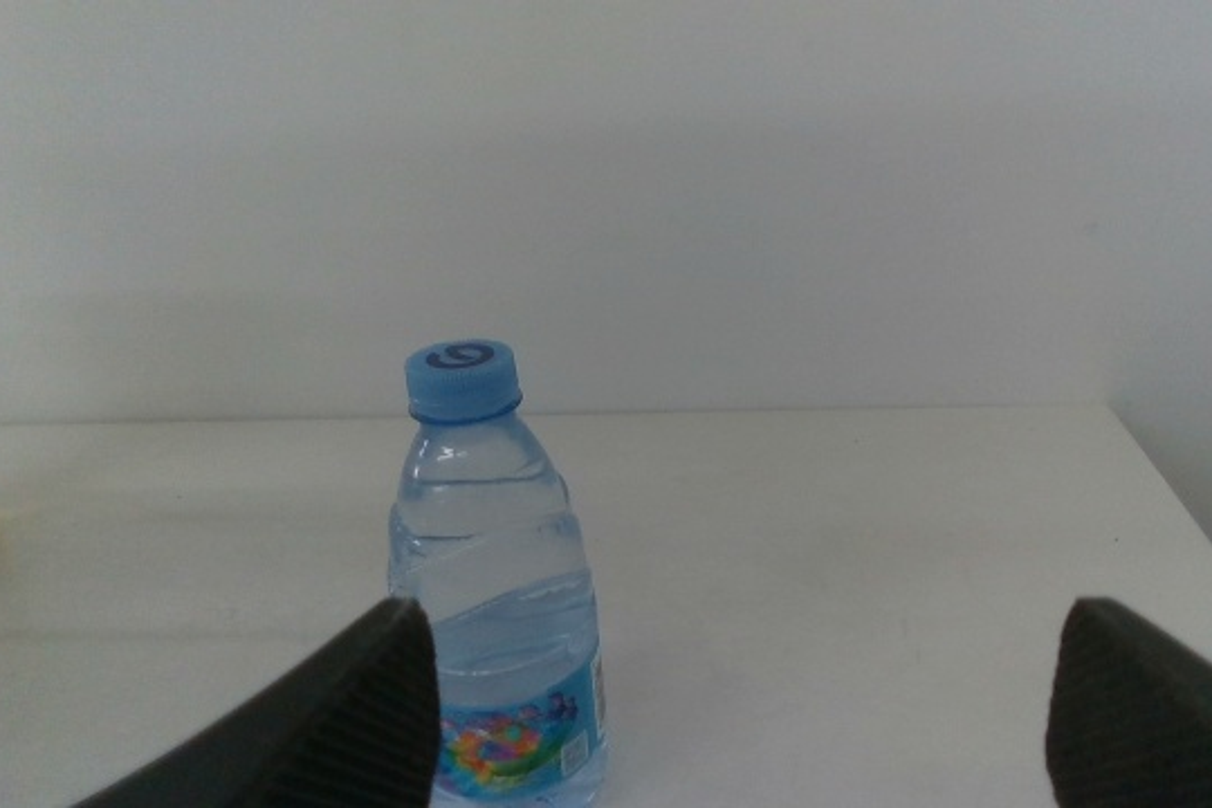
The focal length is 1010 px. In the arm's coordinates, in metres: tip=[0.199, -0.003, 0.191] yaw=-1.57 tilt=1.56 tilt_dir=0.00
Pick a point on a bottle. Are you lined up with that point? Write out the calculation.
Bottle: pixel (483, 530)
Going straight down, the gripper lands: below the picture
Gap right in the picture: about -0.072 m
Gap up in the picture: about 0.171 m
Picture right, in the arm's axes = (cos(yaw), sin(yaw)) = (cos(-1.57), sin(-1.57)) = (0.001, -1.000)
Picture up, in the arm's axes = (-sin(yaw), cos(yaw)) = (1.000, 0.001)
Move = gap right * picture right + gap up * picture up = -0.072 * (0.001, -1.000) + 0.171 * (1.000, 0.001) = (0.171, 0.072) m
New position = tip + move = (0.199, -0.003) + (0.171, 0.072) = (0.370, 0.069) m
Distance to move = sqrt(0.171^2 + 0.072^2) = 0.186 m
Lined up (within 0.02 m)? 0.186 >= 0.02, so no
